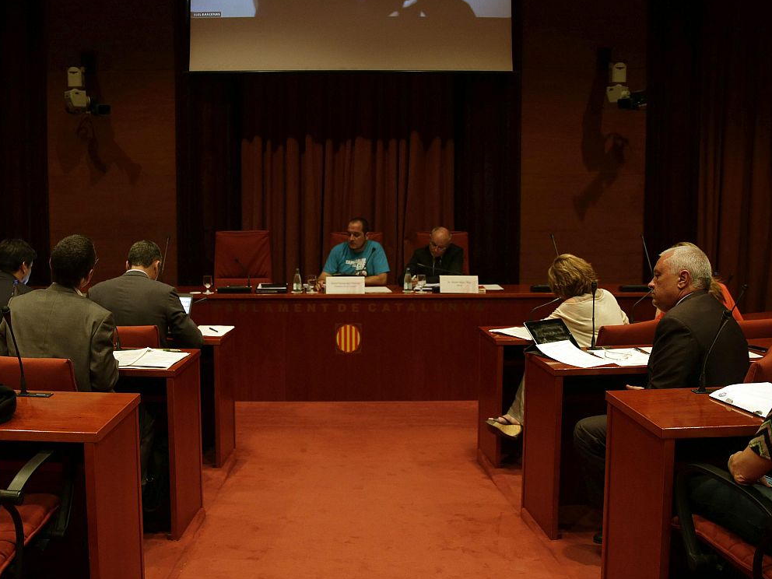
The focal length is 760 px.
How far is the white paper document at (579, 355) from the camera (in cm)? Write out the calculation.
Edge pixels: (536, 345), (614, 364)
True size across the view ≈ 31.6 cm
Size in the image = √((614 − 536)² + (364 − 345)²) = 80 px
Depth = focal length × true size ÷ size in the image = 760 × 31.6 ÷ 80 = 300.2 cm
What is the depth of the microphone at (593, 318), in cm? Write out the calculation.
Edge pixels: (595, 282), (590, 347)
True size across the view ≈ 29.1 cm
Size in the image = √((595 − 590)² + (347 − 282)²) = 65 px
Depth = focal length × true size ÷ size in the image = 760 × 29.1 ÷ 65 = 340.2 cm
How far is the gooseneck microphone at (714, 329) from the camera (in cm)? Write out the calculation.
Edge pixels: (717, 281), (718, 388)
True size across the view ≈ 32.7 cm
Size in the image = √((718 − 717)² + (388 − 281)²) = 107 px
Depth = focal length × true size ÷ size in the image = 760 × 32.7 ÷ 107 = 232.3 cm
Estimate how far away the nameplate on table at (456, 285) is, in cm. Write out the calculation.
Edge pixels: (438, 285), (479, 285)
True size across the view ≈ 27.2 cm
Size in the image = 479 − 438 = 41 px
Depth = focal length × true size ÷ size in the image = 760 × 27.2 ÷ 41 = 504.2 cm
